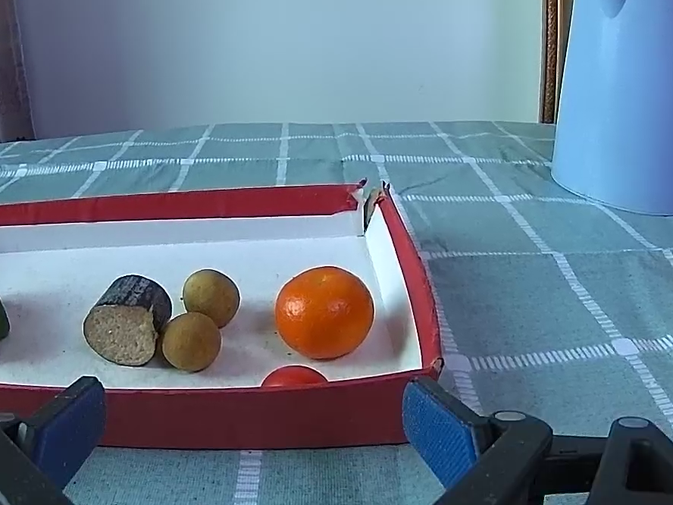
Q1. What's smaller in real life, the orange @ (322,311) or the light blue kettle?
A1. The orange.

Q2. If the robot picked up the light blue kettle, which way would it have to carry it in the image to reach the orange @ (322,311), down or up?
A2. Down.

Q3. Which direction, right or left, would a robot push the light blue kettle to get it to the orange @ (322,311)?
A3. Left.

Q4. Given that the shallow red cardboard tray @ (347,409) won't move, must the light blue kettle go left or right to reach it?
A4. Left.

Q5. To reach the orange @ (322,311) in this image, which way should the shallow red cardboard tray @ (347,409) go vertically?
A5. Up.

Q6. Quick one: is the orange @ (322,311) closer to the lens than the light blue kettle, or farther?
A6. Closer.

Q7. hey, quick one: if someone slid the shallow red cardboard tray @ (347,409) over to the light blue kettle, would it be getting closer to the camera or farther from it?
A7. Farther.

